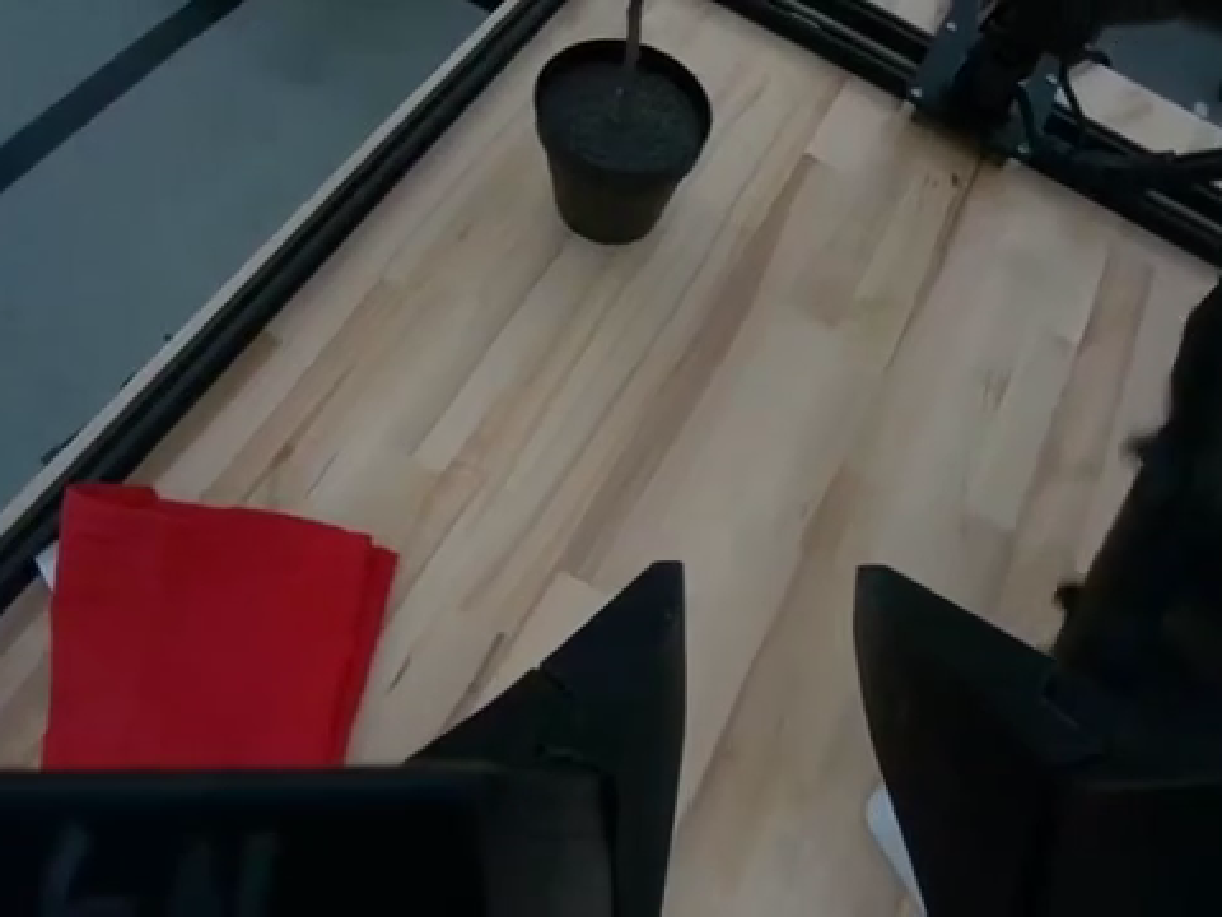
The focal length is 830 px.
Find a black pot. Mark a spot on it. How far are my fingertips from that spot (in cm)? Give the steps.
Where the fingertips would meet: pixel (771, 610), depth ≈ 11.0 cm
Black pot: pixel (617, 108), depth ≈ 56.5 cm
Forward = object depth − fingertip depth = 56.5 − 11.0 = 45.5 cm
Right of the fingertips ≈ -6.4 cm
Down from the fingertips ≈ -26.5 cm
Total distance = √(forward² + right² + down²) = √(45.5² + (-6.4)² + (-26.5)²) = 53.0 cm
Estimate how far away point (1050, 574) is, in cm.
58.9
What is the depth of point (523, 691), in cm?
7.1
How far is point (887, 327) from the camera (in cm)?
64.5
